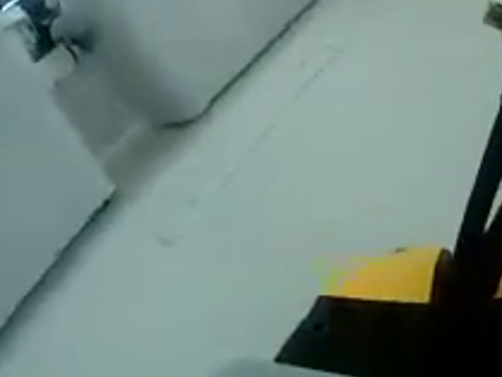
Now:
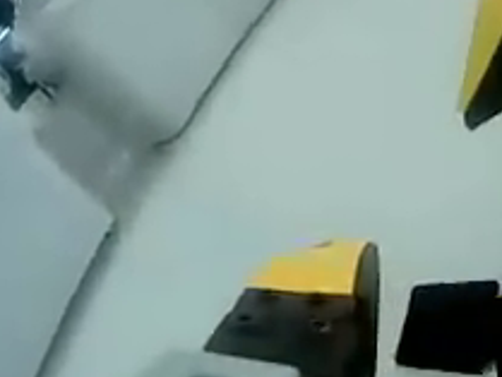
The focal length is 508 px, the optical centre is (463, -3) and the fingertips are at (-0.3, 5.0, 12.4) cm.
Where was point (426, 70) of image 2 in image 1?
[463, 99]
